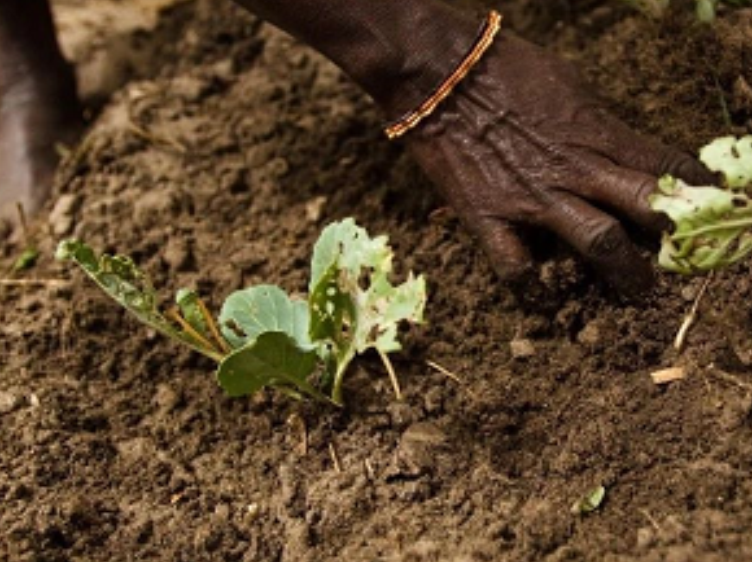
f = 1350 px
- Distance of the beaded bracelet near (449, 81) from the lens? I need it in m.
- 0.551 m
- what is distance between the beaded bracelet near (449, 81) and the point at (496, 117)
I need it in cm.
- 2.4 cm
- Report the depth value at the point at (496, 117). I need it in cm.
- 54.8 cm
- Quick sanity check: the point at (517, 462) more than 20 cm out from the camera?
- Yes
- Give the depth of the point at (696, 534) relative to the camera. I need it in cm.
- 46.0 cm
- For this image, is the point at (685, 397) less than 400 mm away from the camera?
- No
